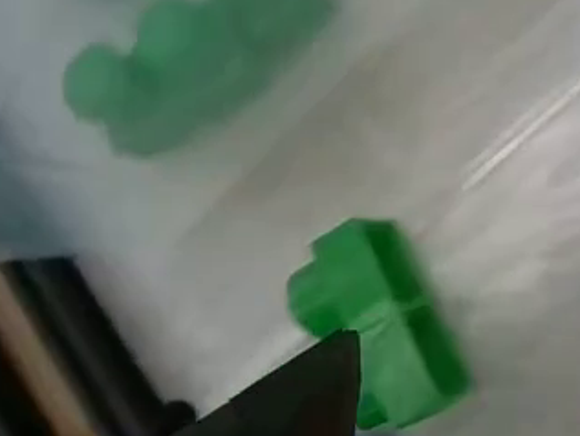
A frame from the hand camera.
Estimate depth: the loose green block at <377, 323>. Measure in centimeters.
18.2 centimeters
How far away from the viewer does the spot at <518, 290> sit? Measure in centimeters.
19.3 centimeters
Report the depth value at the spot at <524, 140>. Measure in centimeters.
19.5 centimeters
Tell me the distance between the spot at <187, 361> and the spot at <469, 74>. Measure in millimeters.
159 millimeters
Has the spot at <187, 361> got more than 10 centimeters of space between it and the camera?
yes
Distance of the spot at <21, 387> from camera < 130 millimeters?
no
